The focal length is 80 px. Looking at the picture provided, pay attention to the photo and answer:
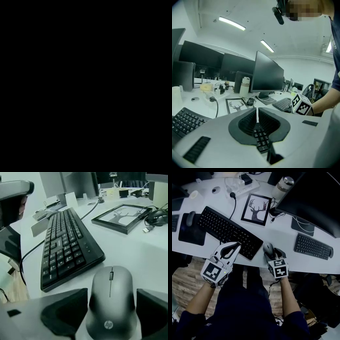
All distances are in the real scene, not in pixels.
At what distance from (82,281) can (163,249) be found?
0.177 meters

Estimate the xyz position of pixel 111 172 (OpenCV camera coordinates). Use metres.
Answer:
(0.174, -0.718, 0.483)

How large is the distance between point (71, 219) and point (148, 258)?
29.4cm

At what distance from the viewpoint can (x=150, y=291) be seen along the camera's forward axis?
5.9cm

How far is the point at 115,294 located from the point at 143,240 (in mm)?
149

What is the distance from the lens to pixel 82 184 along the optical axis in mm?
563

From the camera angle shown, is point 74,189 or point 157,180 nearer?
point 157,180

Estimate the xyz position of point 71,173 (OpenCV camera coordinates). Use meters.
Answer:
(-0.166, -0.694, 0.551)

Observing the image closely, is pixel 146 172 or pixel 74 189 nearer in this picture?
pixel 146 172

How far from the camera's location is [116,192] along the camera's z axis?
1.103ft

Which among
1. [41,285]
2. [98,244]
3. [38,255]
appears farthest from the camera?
[38,255]

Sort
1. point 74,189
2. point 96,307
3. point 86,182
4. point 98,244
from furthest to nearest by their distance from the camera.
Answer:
point 74,189, point 86,182, point 98,244, point 96,307

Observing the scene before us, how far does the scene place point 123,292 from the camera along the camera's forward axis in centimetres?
8.0

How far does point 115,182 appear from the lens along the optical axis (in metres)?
0.545

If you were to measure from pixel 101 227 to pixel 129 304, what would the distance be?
0.231 metres

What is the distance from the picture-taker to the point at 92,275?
15.4 cm

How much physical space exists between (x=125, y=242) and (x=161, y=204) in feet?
0.797

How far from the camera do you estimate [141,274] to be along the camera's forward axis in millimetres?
114

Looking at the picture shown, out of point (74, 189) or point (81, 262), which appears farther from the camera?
point (74, 189)

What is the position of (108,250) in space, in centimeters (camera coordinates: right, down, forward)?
(5.3, -1.2, 17.8)

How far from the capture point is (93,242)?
180mm

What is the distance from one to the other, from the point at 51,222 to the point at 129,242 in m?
0.352

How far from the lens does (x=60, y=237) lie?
0.819ft
